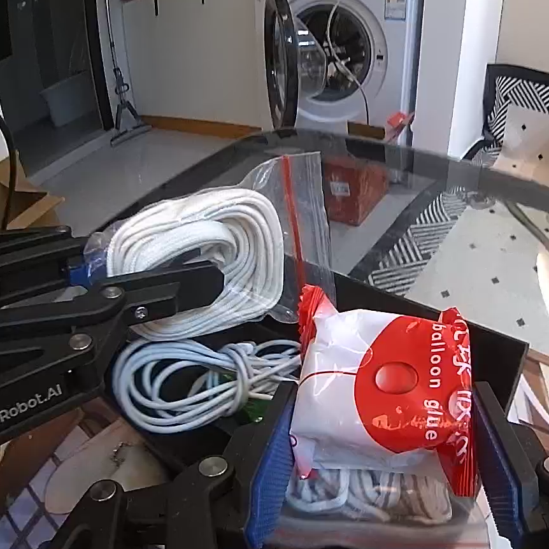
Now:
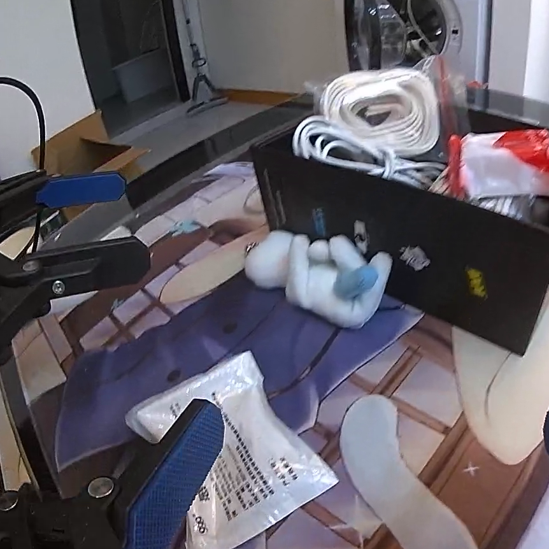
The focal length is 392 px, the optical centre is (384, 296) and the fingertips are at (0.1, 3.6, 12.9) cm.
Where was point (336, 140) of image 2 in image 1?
[173, 362]
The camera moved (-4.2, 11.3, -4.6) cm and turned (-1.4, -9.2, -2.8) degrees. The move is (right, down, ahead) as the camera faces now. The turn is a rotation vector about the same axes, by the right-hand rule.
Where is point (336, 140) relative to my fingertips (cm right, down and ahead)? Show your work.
Match in image 1: (173, 362)
Lens distortion: too large to triangulate
Depth ≈ 21.1 cm
Right of the camera ≈ -2.7 cm
Down from the camera ≈ -8.9 cm
Offset = (right, down, depth) - fingertips = (-2.7, -8.9, 21.1) - (0.1, 3.6, 12.9) = (-2.8, -12.5, 8.2) cm
Between the fingers? no
